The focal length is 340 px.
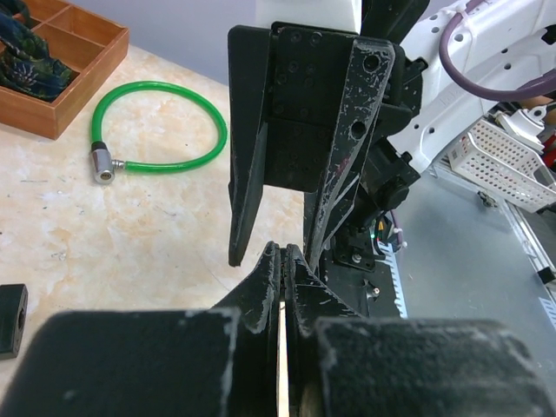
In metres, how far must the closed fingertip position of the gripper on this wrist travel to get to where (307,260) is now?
0.026

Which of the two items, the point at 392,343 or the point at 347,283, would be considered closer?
the point at 392,343

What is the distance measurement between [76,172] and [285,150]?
30.9 centimetres

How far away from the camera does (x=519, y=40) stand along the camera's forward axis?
1.074 ft

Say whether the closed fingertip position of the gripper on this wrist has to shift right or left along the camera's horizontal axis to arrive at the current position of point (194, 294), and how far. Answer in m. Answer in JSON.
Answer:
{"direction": "left", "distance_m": 0.097}

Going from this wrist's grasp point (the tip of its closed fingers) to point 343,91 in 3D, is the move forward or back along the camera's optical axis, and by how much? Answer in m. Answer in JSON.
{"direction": "forward", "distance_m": 0.022}

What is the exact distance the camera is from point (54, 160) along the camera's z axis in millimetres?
398

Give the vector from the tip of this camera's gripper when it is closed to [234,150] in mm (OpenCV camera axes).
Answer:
(-26, -49, 28)

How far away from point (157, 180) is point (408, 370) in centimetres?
45.4

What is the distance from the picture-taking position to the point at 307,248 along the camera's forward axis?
0.172m

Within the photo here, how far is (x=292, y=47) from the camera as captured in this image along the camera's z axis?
17.7 centimetres

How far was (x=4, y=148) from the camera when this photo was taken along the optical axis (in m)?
0.381

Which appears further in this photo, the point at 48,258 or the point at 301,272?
the point at 48,258

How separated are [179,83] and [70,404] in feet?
2.133

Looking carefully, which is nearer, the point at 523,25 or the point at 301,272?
the point at 301,272

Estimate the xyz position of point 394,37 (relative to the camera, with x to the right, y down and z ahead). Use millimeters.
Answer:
(85, -129, 254)

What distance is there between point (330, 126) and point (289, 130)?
0.025m

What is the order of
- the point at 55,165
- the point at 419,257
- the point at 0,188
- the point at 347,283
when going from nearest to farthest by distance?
the point at 0,188 → the point at 55,165 → the point at 347,283 → the point at 419,257

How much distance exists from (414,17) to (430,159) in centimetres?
21.4

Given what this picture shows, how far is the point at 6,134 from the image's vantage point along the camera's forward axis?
39.3 cm

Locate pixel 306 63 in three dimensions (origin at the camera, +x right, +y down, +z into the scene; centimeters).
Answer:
(1.3, -7.7, 18.0)

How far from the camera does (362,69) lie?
0.548 ft

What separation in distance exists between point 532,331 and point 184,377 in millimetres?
720

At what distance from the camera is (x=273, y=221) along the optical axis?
0.487 meters

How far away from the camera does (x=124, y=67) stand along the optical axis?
1.876 feet

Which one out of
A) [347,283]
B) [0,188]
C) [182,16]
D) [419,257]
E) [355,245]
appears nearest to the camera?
[0,188]

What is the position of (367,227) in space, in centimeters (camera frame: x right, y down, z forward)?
(13.3, 2.8, 52.9)
